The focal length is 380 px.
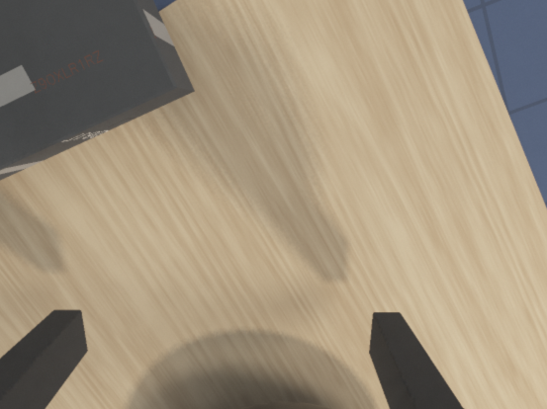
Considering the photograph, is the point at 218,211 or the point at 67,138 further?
the point at 218,211

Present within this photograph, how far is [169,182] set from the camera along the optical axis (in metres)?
0.15

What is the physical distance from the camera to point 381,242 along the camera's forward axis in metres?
0.15

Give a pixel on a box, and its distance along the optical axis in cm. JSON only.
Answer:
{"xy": [54, 64], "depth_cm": 11.5}

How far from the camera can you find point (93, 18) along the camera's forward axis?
112mm

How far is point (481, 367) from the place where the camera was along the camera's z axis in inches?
6.46

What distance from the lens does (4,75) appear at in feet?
0.38

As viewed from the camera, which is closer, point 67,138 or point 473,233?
point 67,138

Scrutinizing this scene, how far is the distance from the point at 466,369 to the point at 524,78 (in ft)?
0.40

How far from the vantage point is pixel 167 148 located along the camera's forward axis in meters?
0.14

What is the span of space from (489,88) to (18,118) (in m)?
0.16

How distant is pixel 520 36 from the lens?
13.3 cm

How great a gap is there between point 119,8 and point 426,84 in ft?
0.34

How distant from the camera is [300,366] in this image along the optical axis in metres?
0.17

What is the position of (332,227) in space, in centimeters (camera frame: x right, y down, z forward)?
(2.4, 0.9, 15.1)

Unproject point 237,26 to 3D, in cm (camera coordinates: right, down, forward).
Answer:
(-1.3, -6.3, 13.4)

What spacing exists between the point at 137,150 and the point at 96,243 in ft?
0.14
